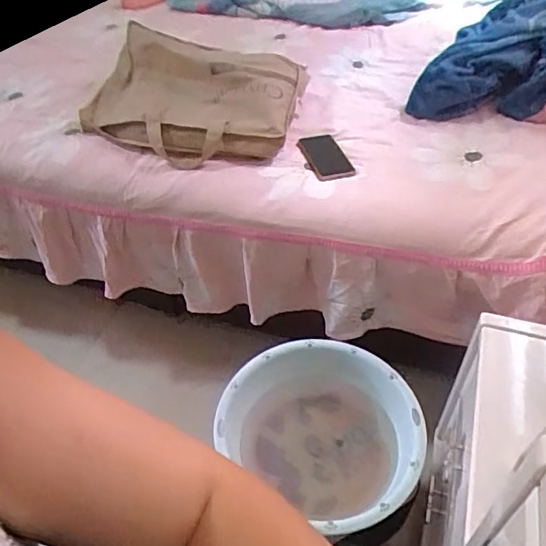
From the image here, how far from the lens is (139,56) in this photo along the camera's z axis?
113.8cm

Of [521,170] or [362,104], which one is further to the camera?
[362,104]

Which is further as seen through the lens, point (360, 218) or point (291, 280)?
point (291, 280)

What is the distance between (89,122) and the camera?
3.575 ft

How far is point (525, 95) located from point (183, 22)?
95.1 cm

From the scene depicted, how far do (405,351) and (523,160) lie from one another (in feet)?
1.449

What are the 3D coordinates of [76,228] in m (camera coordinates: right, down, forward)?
(-0.414, -0.093, 1.093)

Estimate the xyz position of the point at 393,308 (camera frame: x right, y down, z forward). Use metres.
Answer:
(0.233, 0.069, 1.002)

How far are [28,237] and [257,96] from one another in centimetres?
59.1

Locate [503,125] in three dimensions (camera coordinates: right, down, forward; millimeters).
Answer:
(500, -321, 1127)

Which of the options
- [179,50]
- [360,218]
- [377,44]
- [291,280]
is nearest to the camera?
[360,218]

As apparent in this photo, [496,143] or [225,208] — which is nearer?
[225,208]

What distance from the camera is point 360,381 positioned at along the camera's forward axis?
87.0 centimetres

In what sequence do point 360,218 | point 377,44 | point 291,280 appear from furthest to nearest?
point 377,44, point 291,280, point 360,218

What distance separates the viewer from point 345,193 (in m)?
0.957

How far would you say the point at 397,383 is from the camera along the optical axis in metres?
0.836

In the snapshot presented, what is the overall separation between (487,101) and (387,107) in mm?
212

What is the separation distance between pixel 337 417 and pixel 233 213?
1.358 feet

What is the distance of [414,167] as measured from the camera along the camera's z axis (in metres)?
0.986

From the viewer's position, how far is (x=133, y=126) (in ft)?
3.455

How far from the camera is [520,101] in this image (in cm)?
110.7

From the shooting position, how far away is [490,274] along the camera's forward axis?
2.835ft

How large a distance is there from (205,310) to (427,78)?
0.684 meters
